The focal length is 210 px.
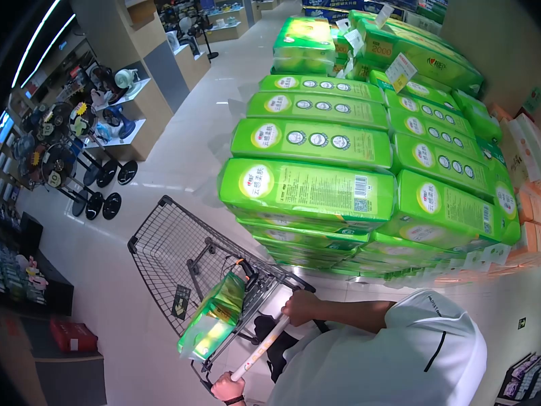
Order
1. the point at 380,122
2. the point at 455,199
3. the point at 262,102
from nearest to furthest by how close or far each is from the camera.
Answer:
the point at 455,199, the point at 380,122, the point at 262,102

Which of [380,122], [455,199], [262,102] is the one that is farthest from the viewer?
[262,102]

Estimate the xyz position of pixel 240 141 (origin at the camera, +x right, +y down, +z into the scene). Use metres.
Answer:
(-0.061, -0.126, 0.415)

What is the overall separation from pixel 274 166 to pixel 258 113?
0.502ft

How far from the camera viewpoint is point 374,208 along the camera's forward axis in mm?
326

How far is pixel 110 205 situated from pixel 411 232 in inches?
101.81

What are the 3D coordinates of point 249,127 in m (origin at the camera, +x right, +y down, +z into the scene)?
(-0.045, -0.163, 0.426)

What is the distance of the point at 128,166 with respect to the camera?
6.735ft

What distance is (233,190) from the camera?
0.371 m

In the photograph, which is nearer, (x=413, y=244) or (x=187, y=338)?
(x=413, y=244)

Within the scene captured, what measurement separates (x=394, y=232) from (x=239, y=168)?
36.1cm

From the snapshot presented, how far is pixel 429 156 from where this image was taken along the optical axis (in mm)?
347

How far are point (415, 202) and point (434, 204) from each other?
0.149ft

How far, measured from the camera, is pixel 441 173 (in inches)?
12.88

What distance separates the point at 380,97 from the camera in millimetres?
432

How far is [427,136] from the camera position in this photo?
372mm

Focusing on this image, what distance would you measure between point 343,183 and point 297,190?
82mm

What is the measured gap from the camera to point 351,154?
36.7 centimetres

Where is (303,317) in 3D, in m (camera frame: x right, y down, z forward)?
(0.088, 0.314, 0.508)

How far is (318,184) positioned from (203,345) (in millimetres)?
588

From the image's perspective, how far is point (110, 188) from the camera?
6.509 ft

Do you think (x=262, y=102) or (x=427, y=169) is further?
(x=262, y=102)
